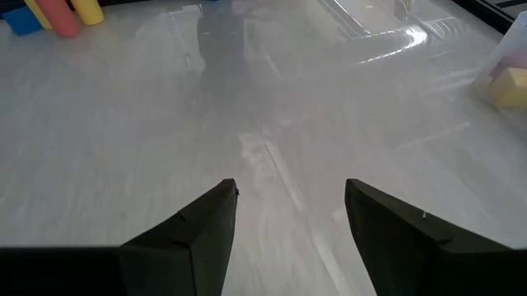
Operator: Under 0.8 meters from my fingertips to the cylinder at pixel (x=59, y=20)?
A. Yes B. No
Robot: A
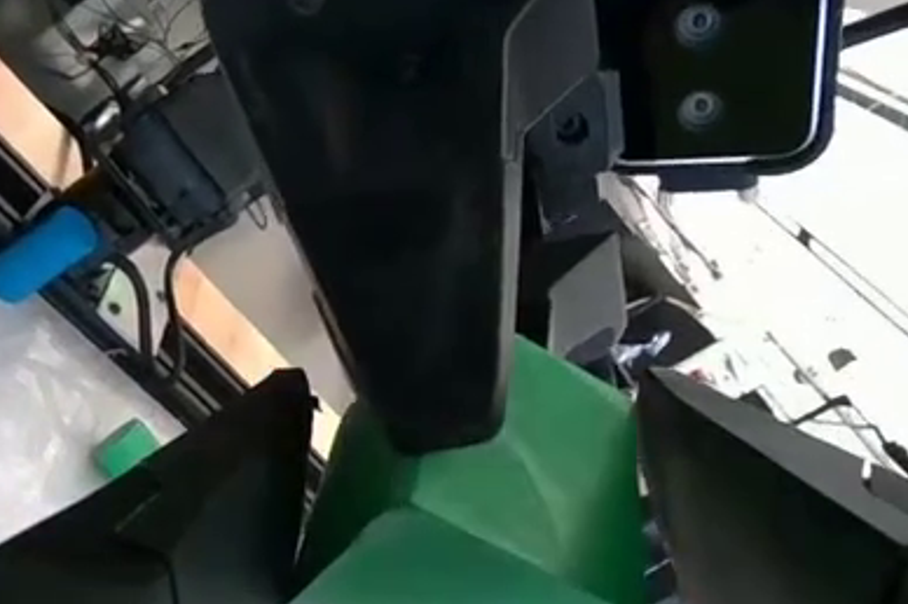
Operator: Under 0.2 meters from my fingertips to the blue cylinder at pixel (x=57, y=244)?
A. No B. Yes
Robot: A
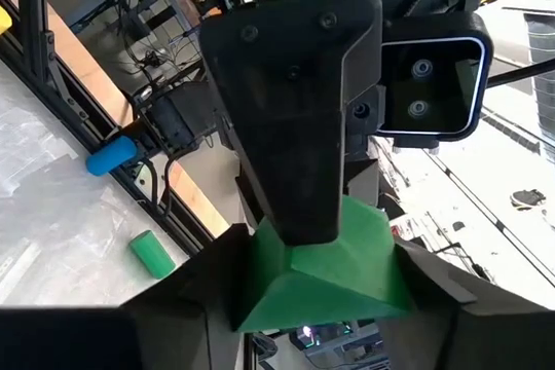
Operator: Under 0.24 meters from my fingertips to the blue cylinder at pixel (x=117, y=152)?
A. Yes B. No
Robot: B
